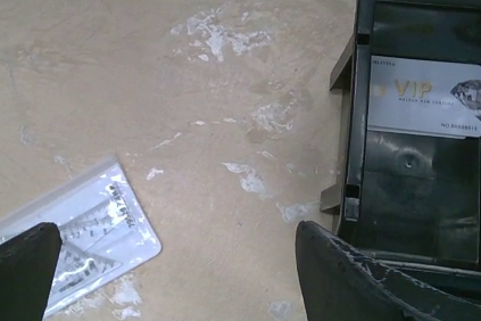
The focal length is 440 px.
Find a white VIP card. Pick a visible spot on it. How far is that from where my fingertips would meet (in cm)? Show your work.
Where the fingertips would meet: pixel (175, 232), depth ≈ 14.8 cm
White VIP card: pixel (417, 97), depth ≈ 31.9 cm
Forward = object depth - fingertip depth = 31.9 - 14.8 = 17.1 cm
Right of the fingertips ≈ 16.6 cm
Down from the fingertips ≈ -6.8 cm
Total distance = √(forward² + right² + down²) = √(17.1² + 16.6² + (-6.8)²) = 24.8 cm
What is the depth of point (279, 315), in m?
0.307
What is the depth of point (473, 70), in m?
0.318
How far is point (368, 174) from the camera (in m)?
0.314
